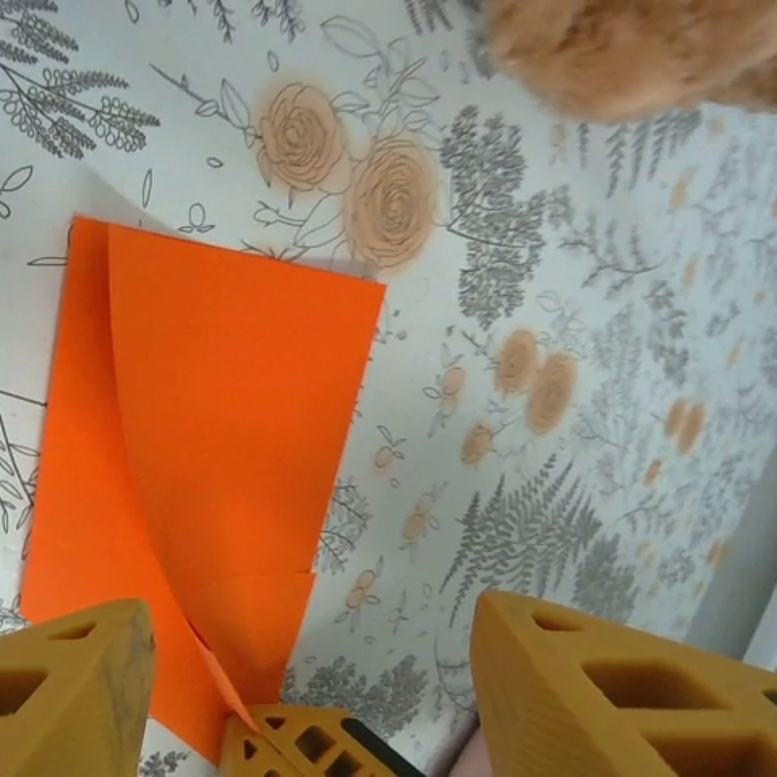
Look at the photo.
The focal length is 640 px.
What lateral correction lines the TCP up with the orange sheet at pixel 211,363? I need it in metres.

0.026 m left.

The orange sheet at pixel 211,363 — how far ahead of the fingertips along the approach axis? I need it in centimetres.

It's 8.7 cm.

